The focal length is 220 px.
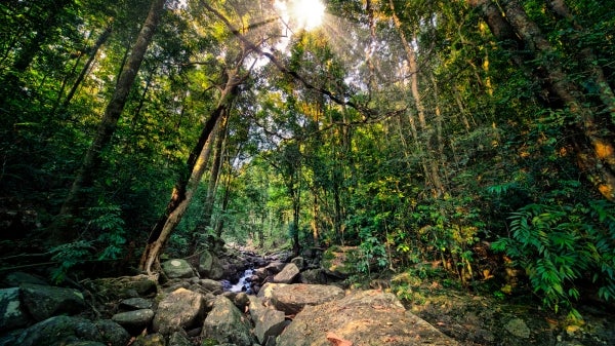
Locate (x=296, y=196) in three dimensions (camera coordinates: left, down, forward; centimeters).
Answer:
(58, 128, 1202)

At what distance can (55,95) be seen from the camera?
724 cm

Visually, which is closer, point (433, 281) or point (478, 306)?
point (478, 306)

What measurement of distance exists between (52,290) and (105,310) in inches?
36.6

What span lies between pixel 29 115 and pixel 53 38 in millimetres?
1457

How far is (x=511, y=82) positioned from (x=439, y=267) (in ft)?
13.9

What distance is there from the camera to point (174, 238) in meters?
8.27

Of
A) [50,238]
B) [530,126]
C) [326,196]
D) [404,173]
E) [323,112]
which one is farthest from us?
[323,112]

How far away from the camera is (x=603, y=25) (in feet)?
8.66

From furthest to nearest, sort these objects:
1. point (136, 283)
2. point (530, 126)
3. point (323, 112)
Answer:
1. point (323, 112)
2. point (136, 283)
3. point (530, 126)

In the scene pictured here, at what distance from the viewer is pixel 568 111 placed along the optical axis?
2.60m

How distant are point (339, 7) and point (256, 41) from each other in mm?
3258

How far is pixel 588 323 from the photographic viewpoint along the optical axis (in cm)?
331

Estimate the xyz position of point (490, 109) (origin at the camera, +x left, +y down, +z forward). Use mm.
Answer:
(-4838, -1680, 5871)

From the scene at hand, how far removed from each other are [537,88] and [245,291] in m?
10.3

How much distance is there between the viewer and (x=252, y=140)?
43.0 feet

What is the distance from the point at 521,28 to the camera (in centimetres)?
325

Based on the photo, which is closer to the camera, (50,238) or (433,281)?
(50,238)

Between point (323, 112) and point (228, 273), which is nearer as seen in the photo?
point (228, 273)

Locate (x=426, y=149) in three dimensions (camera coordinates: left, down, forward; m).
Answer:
(-3.29, -0.65, 6.11)

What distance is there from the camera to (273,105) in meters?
13.7

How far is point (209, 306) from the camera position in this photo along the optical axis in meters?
5.11

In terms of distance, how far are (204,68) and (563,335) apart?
558 inches
